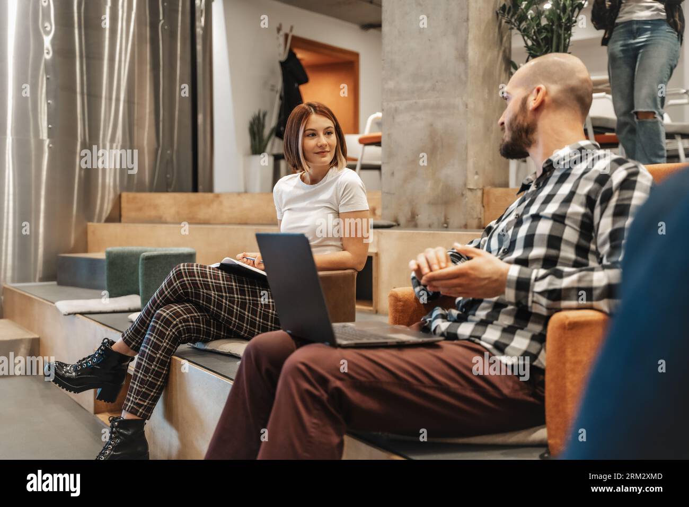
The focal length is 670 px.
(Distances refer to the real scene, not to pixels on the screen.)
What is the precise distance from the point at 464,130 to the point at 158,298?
2.27m

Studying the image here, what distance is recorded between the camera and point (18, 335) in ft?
14.5

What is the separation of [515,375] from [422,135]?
9.43ft

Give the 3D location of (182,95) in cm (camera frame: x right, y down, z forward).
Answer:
(-155, -150, 638)

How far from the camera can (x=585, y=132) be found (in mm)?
4078

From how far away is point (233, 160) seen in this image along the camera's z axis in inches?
290

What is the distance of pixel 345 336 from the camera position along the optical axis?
1.53m

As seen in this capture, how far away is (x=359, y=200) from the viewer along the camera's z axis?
250 centimetres

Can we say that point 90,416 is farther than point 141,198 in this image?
No

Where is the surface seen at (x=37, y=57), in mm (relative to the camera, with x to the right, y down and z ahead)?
(-2443, -1558, 5332)

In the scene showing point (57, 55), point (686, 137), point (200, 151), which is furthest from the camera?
point (200, 151)

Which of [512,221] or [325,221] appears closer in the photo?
[512,221]

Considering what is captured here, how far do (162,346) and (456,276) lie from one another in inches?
51.5

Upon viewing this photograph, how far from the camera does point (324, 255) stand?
244 cm

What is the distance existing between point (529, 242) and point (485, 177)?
8.61 feet

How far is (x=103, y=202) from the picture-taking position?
229 inches

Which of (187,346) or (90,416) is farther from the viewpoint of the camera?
(90,416)

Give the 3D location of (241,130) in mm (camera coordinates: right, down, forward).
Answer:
(-1139, -1369, 7445)

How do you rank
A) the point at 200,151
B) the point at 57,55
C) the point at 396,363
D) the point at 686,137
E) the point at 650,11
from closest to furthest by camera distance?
the point at 396,363 → the point at 650,11 → the point at 686,137 → the point at 57,55 → the point at 200,151

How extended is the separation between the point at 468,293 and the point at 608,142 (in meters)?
2.97

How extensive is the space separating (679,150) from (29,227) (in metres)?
4.67

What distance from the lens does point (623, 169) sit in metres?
1.50

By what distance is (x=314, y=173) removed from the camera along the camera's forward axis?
102 inches
